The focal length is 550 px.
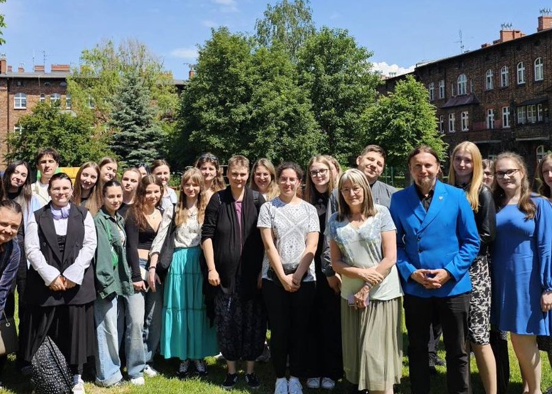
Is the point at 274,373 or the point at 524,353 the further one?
the point at 274,373

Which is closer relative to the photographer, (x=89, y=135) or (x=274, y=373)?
(x=274, y=373)

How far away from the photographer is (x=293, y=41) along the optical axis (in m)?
50.9

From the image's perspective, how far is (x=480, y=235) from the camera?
4647mm

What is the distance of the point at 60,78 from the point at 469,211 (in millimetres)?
64500

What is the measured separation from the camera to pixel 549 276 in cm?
451

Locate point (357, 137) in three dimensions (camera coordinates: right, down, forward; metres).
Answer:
(6.82, -4.96, 46.65)

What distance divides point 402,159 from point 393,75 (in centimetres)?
3004

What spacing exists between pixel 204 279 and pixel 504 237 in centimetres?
286

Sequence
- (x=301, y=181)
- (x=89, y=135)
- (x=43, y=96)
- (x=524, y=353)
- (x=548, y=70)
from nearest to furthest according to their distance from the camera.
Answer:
(x=524, y=353) → (x=301, y=181) → (x=89, y=135) → (x=548, y=70) → (x=43, y=96)

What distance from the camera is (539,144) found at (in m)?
44.0

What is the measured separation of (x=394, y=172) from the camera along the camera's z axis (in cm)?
4818

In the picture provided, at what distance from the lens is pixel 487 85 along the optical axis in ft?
160

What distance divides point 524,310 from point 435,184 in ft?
4.18

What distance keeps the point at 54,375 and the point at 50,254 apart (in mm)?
1110

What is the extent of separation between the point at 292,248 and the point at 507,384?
2324 millimetres

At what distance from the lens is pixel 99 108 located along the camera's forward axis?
155 ft

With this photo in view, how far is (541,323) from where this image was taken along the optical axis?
14.9 feet

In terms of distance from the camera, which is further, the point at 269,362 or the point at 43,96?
the point at 43,96

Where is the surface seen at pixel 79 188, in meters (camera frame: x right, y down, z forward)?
(-2.11, -0.09, 5.78)

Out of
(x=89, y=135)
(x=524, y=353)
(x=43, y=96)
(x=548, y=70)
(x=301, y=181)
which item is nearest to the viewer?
(x=524, y=353)

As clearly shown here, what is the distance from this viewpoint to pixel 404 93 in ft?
128

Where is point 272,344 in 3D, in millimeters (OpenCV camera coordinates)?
(-39, 1410, 5188)
